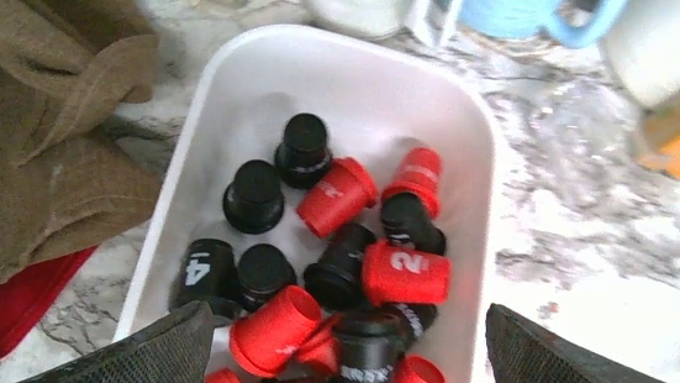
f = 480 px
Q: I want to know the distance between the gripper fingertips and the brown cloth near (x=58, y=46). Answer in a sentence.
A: From the end effector fingertips to the brown cloth it is 17.9 cm.
